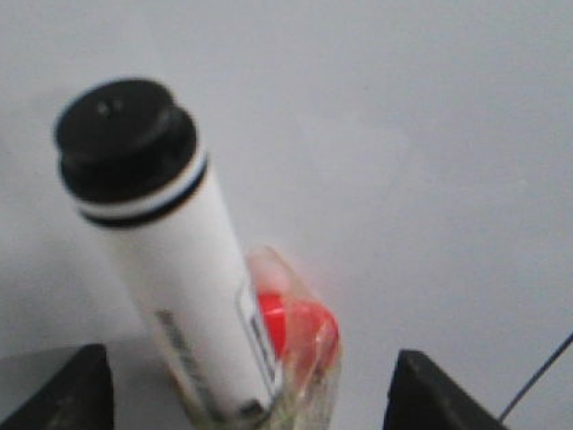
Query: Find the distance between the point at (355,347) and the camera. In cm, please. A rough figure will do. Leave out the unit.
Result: 15
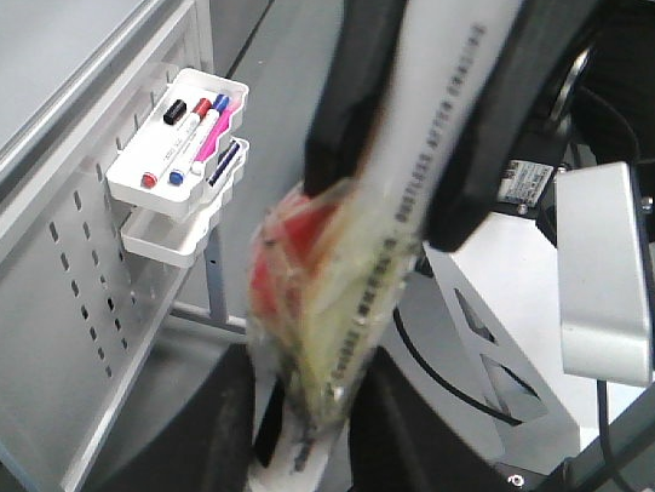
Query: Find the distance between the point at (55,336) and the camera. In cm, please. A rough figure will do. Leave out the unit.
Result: 56
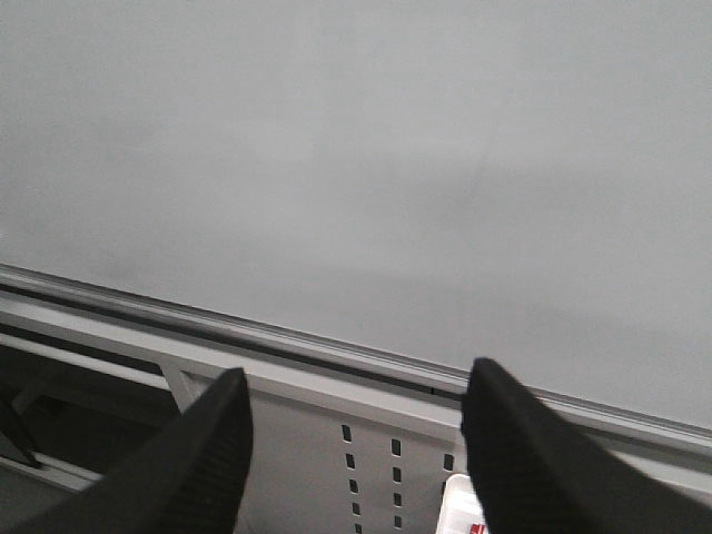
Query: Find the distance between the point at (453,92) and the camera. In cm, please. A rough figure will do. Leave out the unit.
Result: 22
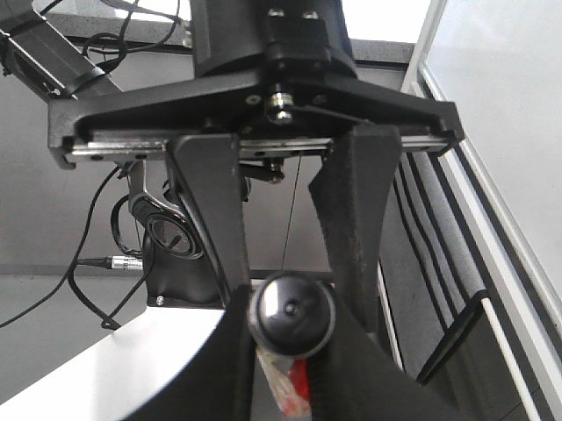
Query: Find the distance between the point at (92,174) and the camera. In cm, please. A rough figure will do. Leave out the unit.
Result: 100
